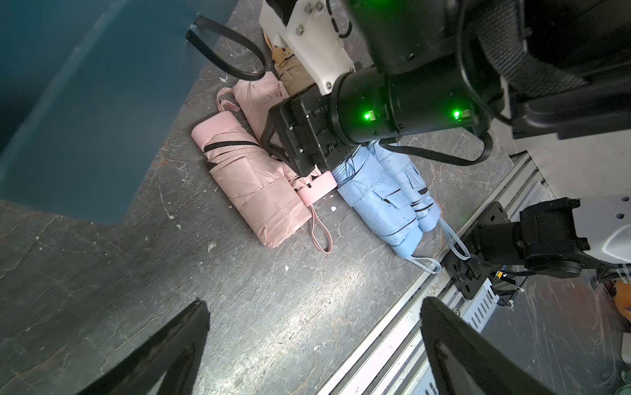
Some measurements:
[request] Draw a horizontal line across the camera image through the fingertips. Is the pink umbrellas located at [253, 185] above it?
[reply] Yes.
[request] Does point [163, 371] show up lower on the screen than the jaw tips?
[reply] Yes.
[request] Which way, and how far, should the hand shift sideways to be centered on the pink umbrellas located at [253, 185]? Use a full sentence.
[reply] The off-center distance of the pink umbrellas located at [253, 185] from the gripper centerline is 6.7cm to the left.
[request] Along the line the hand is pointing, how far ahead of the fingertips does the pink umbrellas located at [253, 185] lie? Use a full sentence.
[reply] Only counting the approach direction, the pink umbrellas located at [253, 185] is forward of the fingertip plane by 15.5cm.
